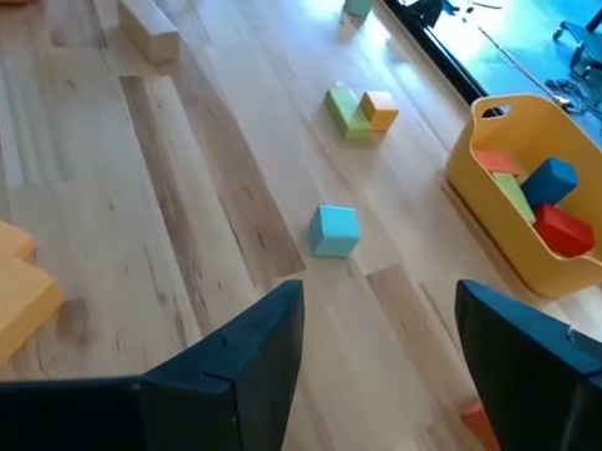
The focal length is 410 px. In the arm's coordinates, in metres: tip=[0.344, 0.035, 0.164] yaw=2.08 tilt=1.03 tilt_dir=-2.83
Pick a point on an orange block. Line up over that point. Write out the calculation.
Orange block: at (0, 311)
Where the gripper would land: (273, 424)
Error right in the picture: about -0.148 m
Error up in the picture: about 0.037 m
Picture right, in the arm's axes = (cos(yaw), sin(yaw)) = (cos(2.08), sin(2.08)) = (-0.487, 0.873)
Picture up, in the arm's axes = (-sin(yaw), cos(yaw)) = (-0.873, -0.487)
Move = error right * picture right + error up * picture up = -0.148 * (-0.487, 0.873) + 0.037 * (-0.873, -0.487) = (0.040, -0.147) m
Goal = tip + move = (0.344, 0.035) + (0.040, -0.147) = (0.384, -0.112) m
Distance to move = sqrt(0.040^2 + (-0.147)^2) = 0.152 m
Already lined up (within 0.02 m)? 0.152 >= 0.02, so no
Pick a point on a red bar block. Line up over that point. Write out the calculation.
Red bar block: at (477, 426)
Where the gripper would land: (273, 424)
Error right in the picture: about 0.139 m
Error up in the picture: about 0.006 m
Picture right, in the arm's axes = (cos(yaw), sin(yaw)) = (cos(2.08), sin(2.08)) = (-0.487, 0.873)
Picture up, in the arm's axes = (-sin(yaw), cos(yaw)) = (-0.873, -0.487)
Move = error right * picture right + error up * picture up = 0.139 * (-0.487, 0.873) + 0.006 * (-0.873, -0.487) = (-0.073, 0.118) m
Goal = tip + move = (0.344, 0.035) + (-0.073, 0.118) = (0.271, 0.153) m
Distance to move = sqrt((-0.073)^2 + 0.118^2) = 0.139 m
Already lined up (within 0.02 m)? 0.139 >= 0.02, so no
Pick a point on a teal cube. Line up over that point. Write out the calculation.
Teal cube: at (334, 229)
Where the gripper would land: (273, 424)
Error right in the picture: about 0.026 m
Error up in the picture: about 0.130 m
Picture right, in the arm's axes = (cos(yaw), sin(yaw)) = (cos(2.08), sin(2.08)) = (-0.487, 0.873)
Picture up, in the arm's axes = (-sin(yaw), cos(yaw)) = (-0.873, -0.487)
Move = error right * picture right + error up * picture up = 0.026 * (-0.487, 0.873) + 0.130 * (-0.873, -0.487) = (-0.126, -0.041) m
Goal = tip + move = (0.344, 0.035) + (-0.126, -0.041) = (0.218, -0.006) m
Distance to move = sqrt((-0.126)^2 + (-0.041)^2) = 0.133 m
Already lined up (within 0.02 m)? 0.133 >= 0.02, so no
